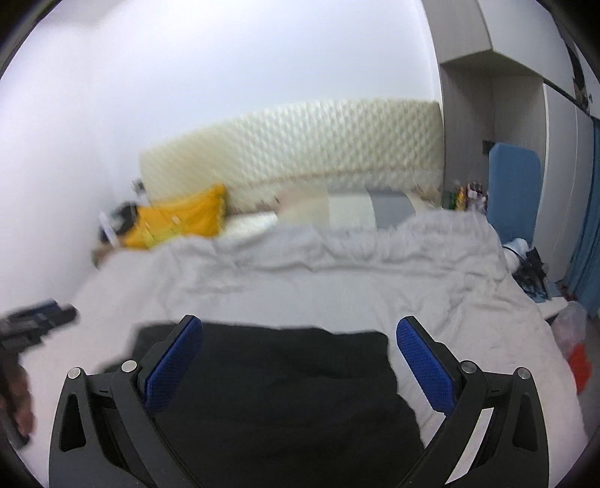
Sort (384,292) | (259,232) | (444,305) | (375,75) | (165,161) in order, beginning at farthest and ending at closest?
(165,161) → (375,75) → (259,232) → (384,292) → (444,305)

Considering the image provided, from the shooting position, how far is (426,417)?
252 mm

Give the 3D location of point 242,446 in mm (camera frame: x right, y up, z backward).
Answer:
(-56, -193, -162)

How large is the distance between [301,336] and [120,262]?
103.9 cm

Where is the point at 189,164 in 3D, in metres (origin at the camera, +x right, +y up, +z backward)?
(-0.607, 0.480, -1.122)

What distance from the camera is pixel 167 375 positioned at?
71 mm

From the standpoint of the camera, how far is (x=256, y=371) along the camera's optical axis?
0.797 ft

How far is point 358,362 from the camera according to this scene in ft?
0.944

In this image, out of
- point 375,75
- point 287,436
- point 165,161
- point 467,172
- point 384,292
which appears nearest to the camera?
point 287,436

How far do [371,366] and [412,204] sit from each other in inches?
28.35

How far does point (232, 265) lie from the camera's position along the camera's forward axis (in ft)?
2.324

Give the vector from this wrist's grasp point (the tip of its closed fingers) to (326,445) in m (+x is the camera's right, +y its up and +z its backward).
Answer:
(0.027, -0.157, -0.040)

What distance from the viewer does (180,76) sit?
922 millimetres

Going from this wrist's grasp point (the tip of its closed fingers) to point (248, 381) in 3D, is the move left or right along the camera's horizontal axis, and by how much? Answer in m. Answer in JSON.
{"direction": "left", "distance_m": 0.058}

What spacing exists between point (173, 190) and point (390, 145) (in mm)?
1220

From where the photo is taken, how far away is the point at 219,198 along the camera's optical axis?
3.636 ft

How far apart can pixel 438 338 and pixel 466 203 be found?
95.7 centimetres

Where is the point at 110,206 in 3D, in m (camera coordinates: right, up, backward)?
(-1.463, 0.346, -1.333)

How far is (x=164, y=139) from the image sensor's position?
3.699 ft

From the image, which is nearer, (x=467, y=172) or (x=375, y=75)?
(x=375, y=75)

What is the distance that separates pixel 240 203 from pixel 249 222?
0.506 ft

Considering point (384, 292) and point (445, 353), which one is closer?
point (445, 353)

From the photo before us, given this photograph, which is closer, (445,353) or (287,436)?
(445,353)

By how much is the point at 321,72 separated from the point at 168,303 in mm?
1193

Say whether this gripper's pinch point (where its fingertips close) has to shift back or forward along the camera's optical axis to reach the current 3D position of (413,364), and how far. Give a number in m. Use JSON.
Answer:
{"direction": "back", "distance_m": 0.040}

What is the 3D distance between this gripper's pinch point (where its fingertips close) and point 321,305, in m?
0.429

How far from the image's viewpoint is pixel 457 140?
90.2 centimetres
